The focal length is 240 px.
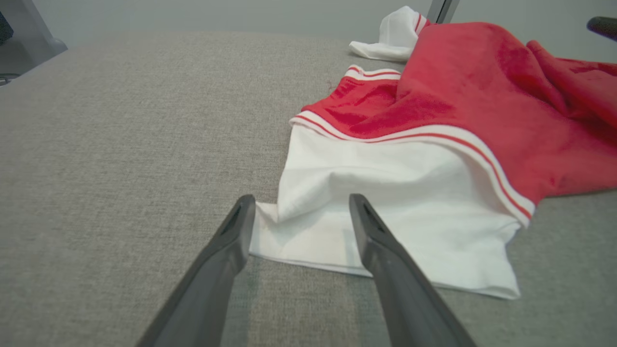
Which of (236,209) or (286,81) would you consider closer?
(236,209)

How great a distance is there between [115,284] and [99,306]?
1.0 cm

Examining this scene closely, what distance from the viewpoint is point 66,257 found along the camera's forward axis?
10.6 cm

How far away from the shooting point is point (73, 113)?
6.82 inches

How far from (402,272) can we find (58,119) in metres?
0.250

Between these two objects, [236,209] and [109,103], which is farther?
[109,103]

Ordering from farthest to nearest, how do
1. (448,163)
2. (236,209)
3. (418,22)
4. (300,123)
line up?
(418,22)
(300,123)
(448,163)
(236,209)

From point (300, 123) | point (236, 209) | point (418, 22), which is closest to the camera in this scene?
point (236, 209)

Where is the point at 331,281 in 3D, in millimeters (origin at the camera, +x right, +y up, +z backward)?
(11, -45, -108)

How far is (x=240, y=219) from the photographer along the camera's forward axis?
8.6cm

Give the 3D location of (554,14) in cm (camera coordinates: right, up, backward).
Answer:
(60.7, 42.3, -53.0)

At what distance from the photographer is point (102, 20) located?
54.2 centimetres

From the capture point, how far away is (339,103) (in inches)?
7.03

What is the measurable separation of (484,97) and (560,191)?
91 mm

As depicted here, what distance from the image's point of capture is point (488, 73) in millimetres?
206

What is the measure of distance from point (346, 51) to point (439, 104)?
0.561ft

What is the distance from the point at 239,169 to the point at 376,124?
9.2 cm

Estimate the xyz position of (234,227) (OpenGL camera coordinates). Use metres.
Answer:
(-0.026, -0.015, -0.084)

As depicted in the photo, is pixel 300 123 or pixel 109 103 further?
pixel 109 103

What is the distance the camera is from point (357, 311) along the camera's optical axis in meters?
0.102

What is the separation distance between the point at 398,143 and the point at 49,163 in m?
0.213

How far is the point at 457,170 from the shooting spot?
0.118 metres

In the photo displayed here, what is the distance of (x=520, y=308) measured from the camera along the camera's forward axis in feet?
0.352
